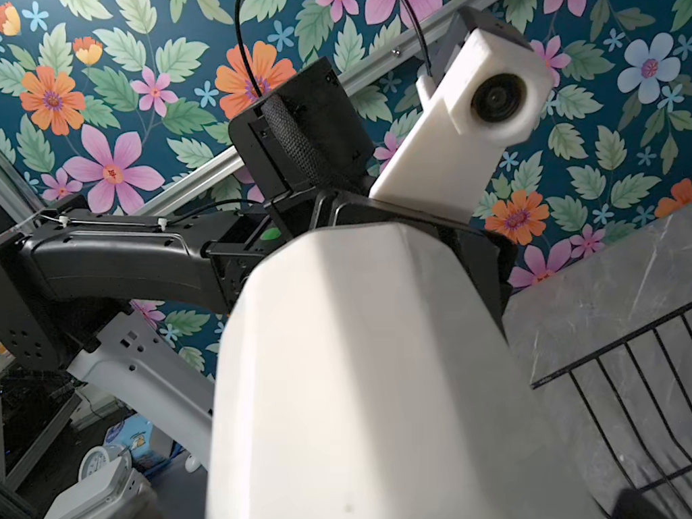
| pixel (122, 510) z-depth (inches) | 3.6 |
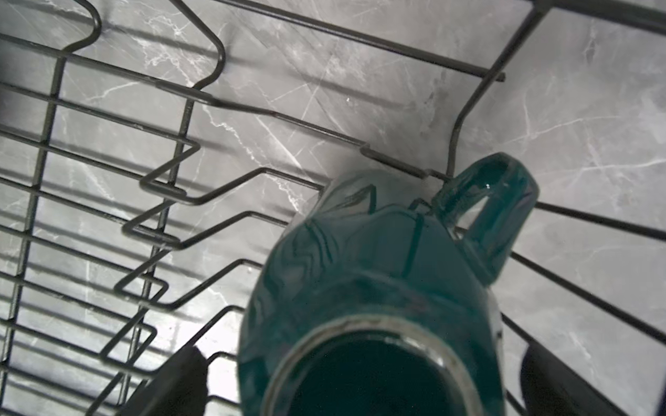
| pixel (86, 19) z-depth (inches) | 8.5 |
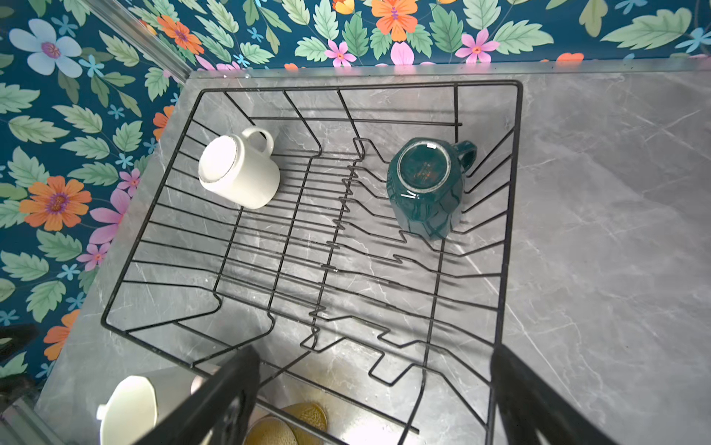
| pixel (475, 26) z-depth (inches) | 13.9 |
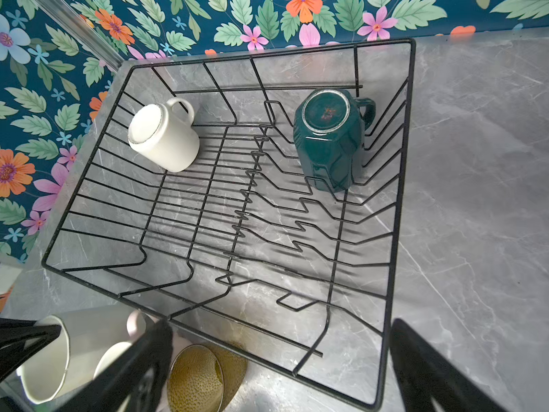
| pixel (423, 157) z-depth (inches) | 12.5 |
